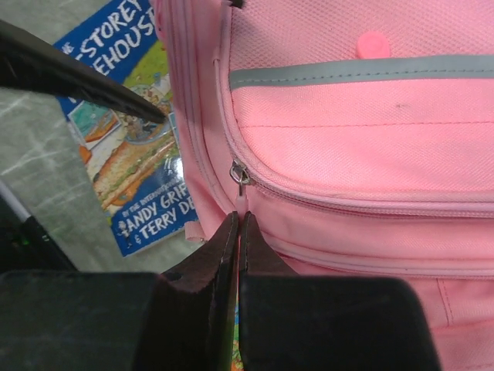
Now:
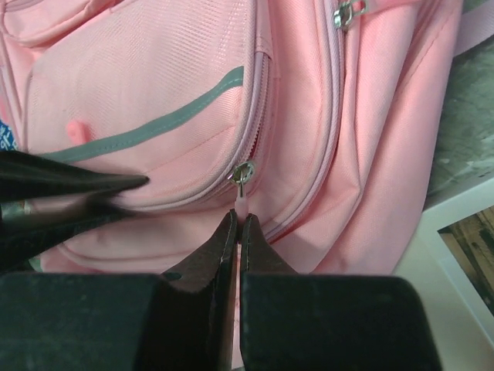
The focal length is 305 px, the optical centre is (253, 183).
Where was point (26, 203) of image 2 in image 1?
moved
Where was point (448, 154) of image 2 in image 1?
out of view
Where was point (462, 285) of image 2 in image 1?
out of view
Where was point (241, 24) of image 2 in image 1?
out of view
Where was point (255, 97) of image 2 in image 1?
out of view
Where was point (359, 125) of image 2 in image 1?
out of view
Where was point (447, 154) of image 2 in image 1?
out of view
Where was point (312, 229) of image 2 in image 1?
out of view
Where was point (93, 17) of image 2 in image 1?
out of view
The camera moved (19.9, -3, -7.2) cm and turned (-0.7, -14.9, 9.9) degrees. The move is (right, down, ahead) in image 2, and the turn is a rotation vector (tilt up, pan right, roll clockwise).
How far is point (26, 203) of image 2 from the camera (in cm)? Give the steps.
Match in image 1: it moved, so can't triangulate
Estimated depth ≈ 14.4 cm
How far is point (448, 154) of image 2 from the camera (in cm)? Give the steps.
Match in image 1: out of view, so can't triangulate
Estimated depth ≈ 18.6 cm
